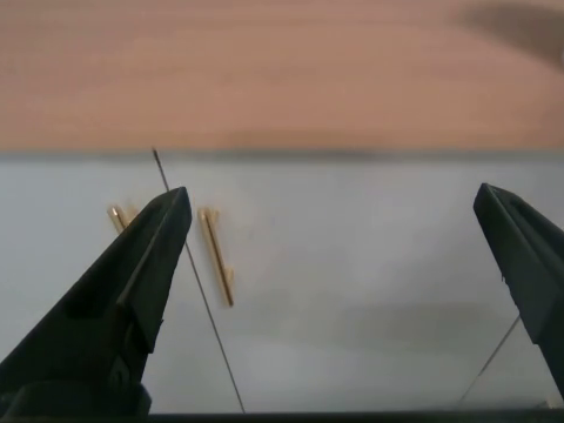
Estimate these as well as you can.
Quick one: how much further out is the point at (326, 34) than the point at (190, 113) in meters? 0.147
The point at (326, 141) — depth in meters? 0.304
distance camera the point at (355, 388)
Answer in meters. 0.717
